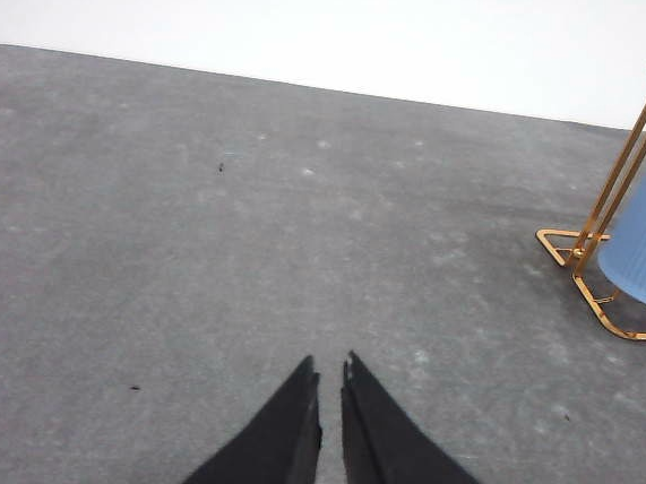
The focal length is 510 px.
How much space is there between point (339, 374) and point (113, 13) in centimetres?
59.2

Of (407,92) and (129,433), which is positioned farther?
(407,92)

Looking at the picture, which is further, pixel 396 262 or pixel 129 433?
pixel 396 262

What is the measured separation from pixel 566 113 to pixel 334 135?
376 millimetres

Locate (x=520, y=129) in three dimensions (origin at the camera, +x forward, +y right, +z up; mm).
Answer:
(682, 262, 149)

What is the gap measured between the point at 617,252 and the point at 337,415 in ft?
0.681

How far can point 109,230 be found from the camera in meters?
0.355

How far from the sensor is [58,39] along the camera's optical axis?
0.673 meters

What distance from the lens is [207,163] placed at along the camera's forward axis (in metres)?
0.464

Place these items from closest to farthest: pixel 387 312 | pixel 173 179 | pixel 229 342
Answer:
1. pixel 229 342
2. pixel 387 312
3. pixel 173 179

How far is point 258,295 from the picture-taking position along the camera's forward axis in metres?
0.318

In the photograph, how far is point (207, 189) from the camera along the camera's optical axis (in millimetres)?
422

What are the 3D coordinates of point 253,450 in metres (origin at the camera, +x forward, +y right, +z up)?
(0.083, -0.011, -0.034)

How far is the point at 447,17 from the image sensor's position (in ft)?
2.167

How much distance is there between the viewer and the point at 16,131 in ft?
1.517

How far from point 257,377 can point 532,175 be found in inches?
16.10

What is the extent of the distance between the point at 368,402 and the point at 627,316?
32.8 centimetres

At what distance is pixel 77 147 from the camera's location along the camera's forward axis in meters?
0.452

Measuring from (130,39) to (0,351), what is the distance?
532 millimetres

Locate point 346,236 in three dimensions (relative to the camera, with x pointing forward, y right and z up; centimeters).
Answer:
(39.2, 1.8, 0.4)

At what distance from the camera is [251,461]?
0.080 m

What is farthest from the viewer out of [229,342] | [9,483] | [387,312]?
[387,312]
